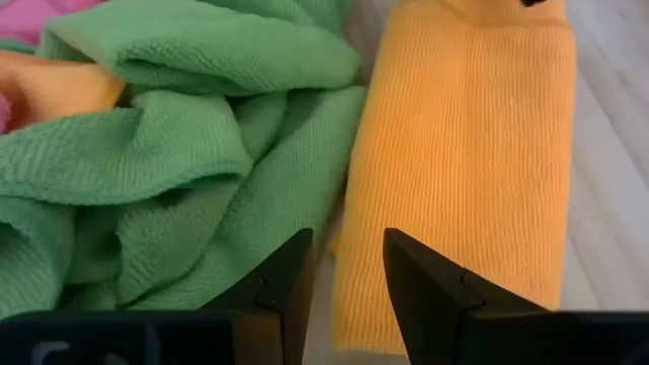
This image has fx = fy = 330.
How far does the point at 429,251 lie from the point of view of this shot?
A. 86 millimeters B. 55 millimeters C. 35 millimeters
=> A.
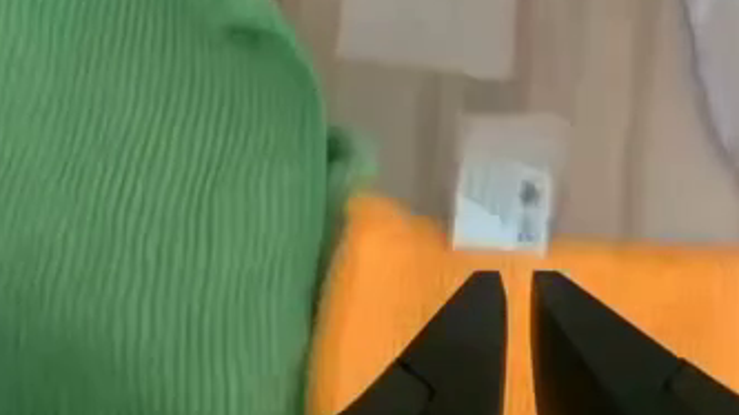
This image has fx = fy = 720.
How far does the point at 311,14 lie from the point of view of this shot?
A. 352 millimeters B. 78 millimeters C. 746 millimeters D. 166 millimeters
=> D.
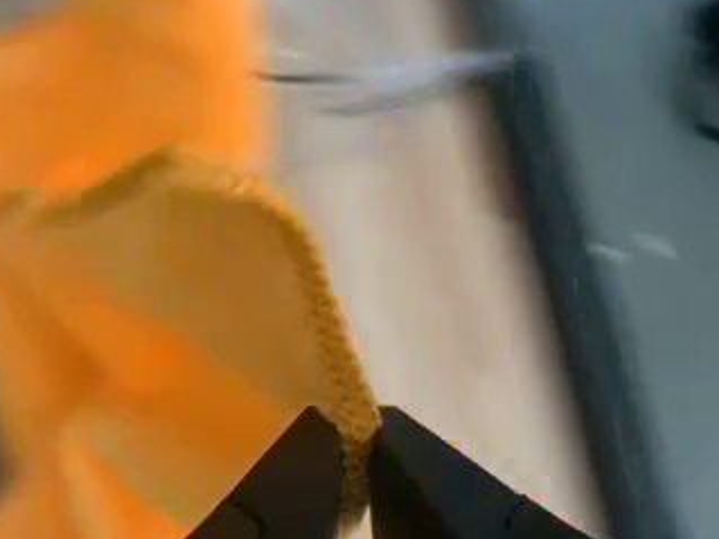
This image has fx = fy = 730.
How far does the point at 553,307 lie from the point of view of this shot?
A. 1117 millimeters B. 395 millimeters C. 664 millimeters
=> B.
